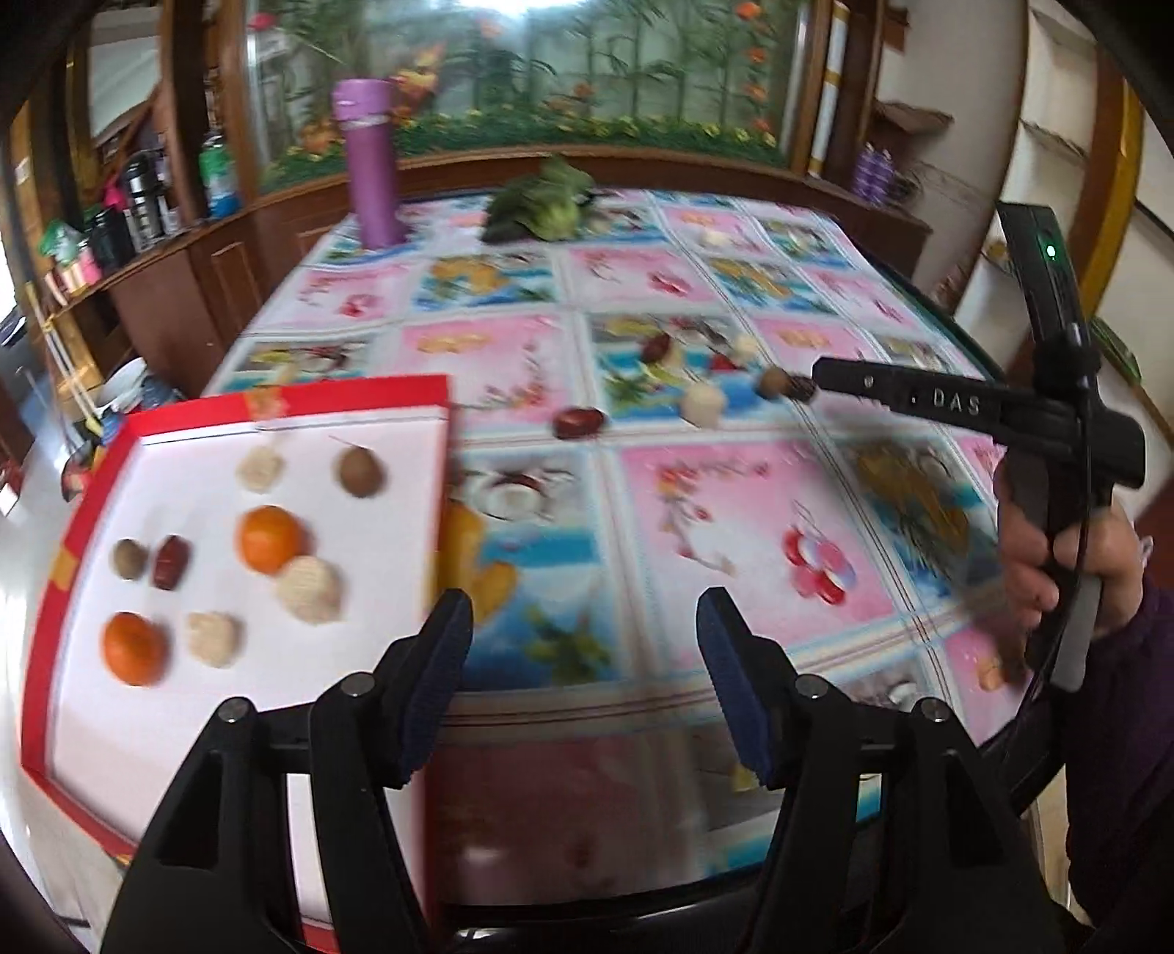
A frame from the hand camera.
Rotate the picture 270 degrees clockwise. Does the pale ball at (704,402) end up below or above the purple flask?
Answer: Above
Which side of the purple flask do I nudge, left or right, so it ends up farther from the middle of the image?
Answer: Right
